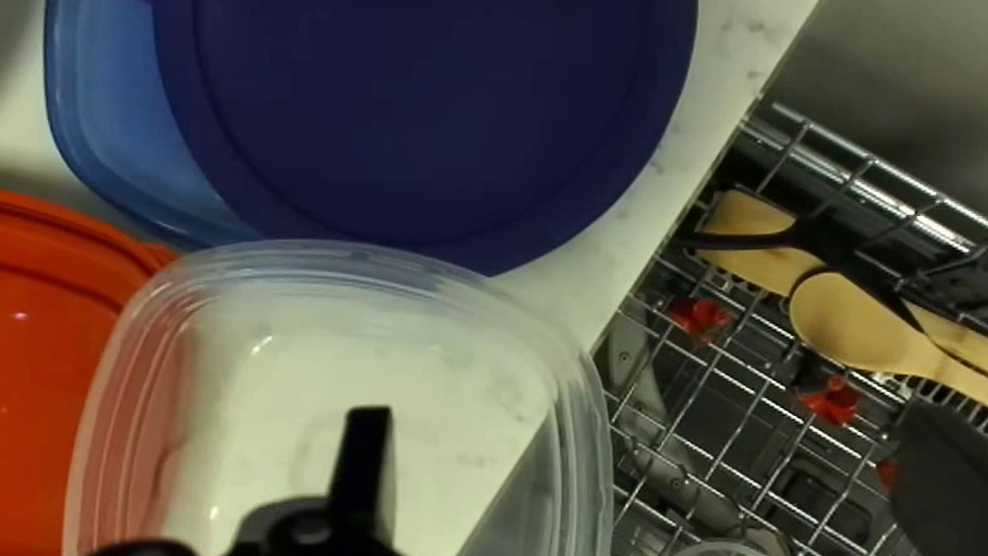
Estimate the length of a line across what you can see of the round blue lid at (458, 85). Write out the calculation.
Real span ≈ 18.2 cm
Edge pixels: (164, 85), (682, 85)
Apparent span = 682 − 164 = 518 px
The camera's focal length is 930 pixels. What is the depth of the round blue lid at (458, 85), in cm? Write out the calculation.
Distance from the camera = focal length × real span ÷ apparent span = 930 × 18.2 ÷ 518 = 32.7 cm
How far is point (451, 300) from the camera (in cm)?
31.6
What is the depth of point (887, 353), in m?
0.650
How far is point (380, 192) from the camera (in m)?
0.329
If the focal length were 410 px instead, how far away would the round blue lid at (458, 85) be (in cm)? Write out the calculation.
Distance from the camera = focal length × real span ÷ apparent span = 410 × 18.2 ÷ 518 = 14.4 cm
